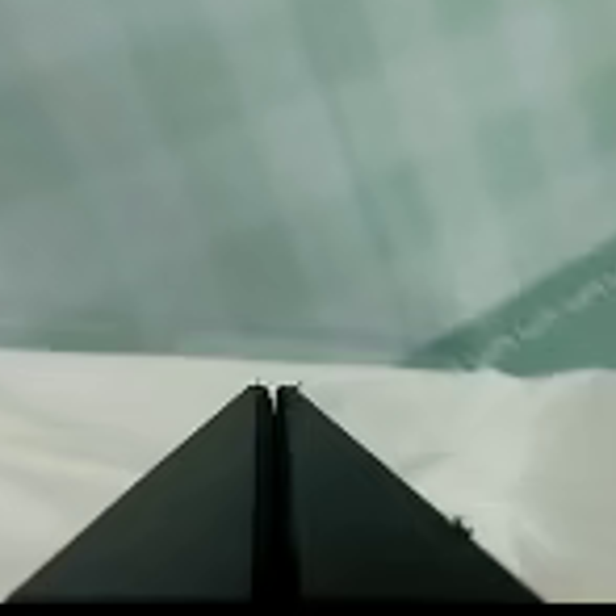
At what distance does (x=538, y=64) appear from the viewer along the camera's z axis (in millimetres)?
495

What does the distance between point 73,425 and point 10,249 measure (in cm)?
6.9

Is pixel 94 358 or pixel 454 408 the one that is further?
pixel 454 408

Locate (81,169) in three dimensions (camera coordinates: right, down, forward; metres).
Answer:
(-0.083, -0.051, 0.365)

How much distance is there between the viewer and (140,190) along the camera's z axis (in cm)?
37.9

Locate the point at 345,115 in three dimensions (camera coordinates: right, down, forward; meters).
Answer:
(0.016, -0.083, 0.429)

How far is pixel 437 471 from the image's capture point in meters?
0.470

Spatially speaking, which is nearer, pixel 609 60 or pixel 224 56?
pixel 224 56

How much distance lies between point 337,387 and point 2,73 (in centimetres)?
19.0

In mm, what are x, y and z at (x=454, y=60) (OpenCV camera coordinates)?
(68, -114, 462)

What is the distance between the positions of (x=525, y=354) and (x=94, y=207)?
0.237m

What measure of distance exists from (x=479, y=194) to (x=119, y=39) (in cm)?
19.2

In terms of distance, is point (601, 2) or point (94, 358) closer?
point (94, 358)

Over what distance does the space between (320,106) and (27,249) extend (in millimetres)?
139

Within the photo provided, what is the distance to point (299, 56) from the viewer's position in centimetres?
41.3

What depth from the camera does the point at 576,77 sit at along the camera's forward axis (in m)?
0.511

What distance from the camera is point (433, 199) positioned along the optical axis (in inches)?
18.14

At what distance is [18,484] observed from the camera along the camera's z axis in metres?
0.363

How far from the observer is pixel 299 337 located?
424 millimetres

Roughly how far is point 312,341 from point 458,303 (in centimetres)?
8.4

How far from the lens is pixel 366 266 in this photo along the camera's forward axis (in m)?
0.441
